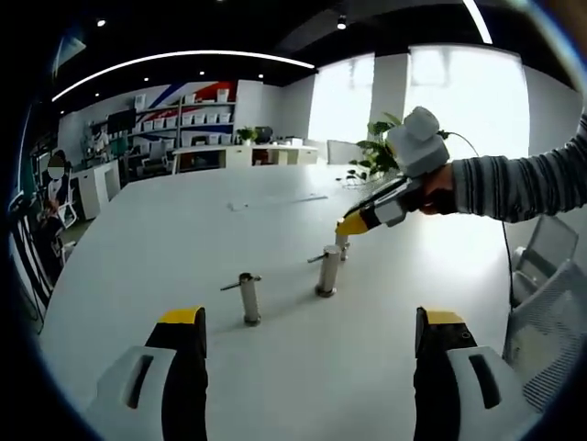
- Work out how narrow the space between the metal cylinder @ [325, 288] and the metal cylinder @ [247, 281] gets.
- 81 millimeters.
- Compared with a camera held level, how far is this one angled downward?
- 25 deg.
